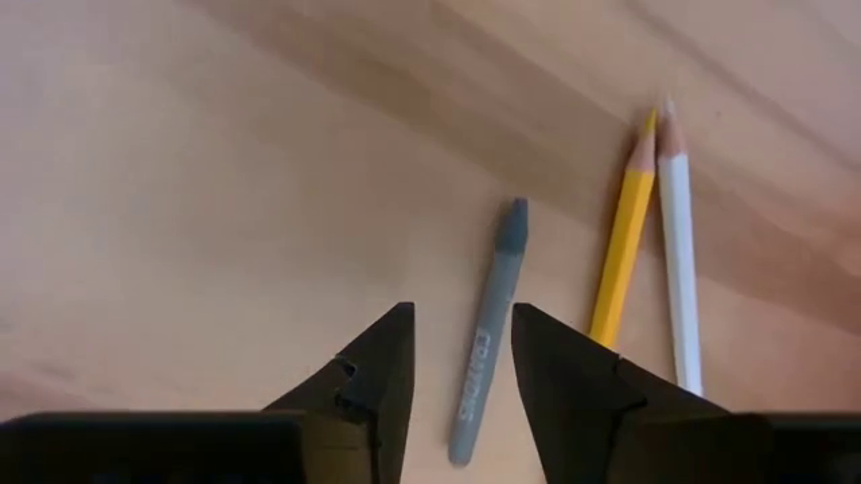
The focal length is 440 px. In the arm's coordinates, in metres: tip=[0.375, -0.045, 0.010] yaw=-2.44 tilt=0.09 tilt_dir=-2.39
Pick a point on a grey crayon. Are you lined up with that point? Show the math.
Grey crayon: pixel (509, 246)
Where the gripper would land: (459, 289)
Gap right in the image ≈ 0.012 m
Gap up in the image ≈ 0.013 m
Image right, in the arm's axes = (cos(yaw), sin(yaw)) = (cos(-2.44), sin(-2.44)) = (-0.764, -0.645)
Image up, in the arm's axes = (-sin(yaw), cos(yaw)) = (0.645, -0.764)
Move = gap right · image right + gap up · image up = 0.012 · (-0.764, -0.645) + 0.013 · (0.645, -0.764) = (-0.001, -0.018) m
Goal = tip + move = (0.375, -0.045) + (-0.001, -0.018) = (0.374, -0.063) m
Distance to move = √((-0.001)² + (-0.018)²) = 0.018 m
Lined up (within 0.02 m)? 0.018 < 0.02, so yes
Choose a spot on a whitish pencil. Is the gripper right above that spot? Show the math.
Whitish pencil: pixel (674, 182)
Where the gripper would land: (459, 289)
Gap right in the image ≈ 0.057 m
Gap up in the image ≈ 0.030 m
Image right, in the arm's axes = (cos(yaw), sin(yaw)) = (cos(-2.44), sin(-2.44)) = (-0.764, -0.645)
Image up, in the arm's axes = (-sin(yaw), cos(yaw)) = (0.645, -0.764)
Move = gap right · image right + gap up · image up = 0.057 · (-0.764, -0.645) + 0.030 · (0.645, -0.764) = (-0.024, -0.060) m
Goal = tip + move = (0.375, -0.045) + (-0.024, -0.060) = (0.351, -0.105) m
Distance to move = √((-0.024)² + (-0.060)²) = 0.065 m
Lined up (within 0.02 m)? 0.065 ≥ 0.02, so no
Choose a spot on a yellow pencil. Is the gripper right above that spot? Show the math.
Yellow pencil: pixel (638, 182)
Where the gripper would land: (459, 289)
Gap right in the image ≈ 0.046 m
Gap up in the image ≈ 0.031 m
Image right, in the arm's axes = (cos(yaw), sin(yaw)) = (cos(-2.44), sin(-2.44)) = (-0.764, -0.645)
Image up, in the arm's axes = (-sin(yaw), cos(yaw)) = (0.645, -0.764)
Move = gap right · image right + gap up · image up = 0.046 · (-0.764, -0.645) + 0.031 · (0.645, -0.764) = (-0.015, -0.053) m
Goal = tip + move = (0.375, -0.045) + (-0.015, -0.053) = (0.360, -0.098) m
Distance to move = √((-0.015)² + (-0.053)²) = 0.055 m
Lined up (within 0.02 m)? 0.055 ≥ 0.02, so no
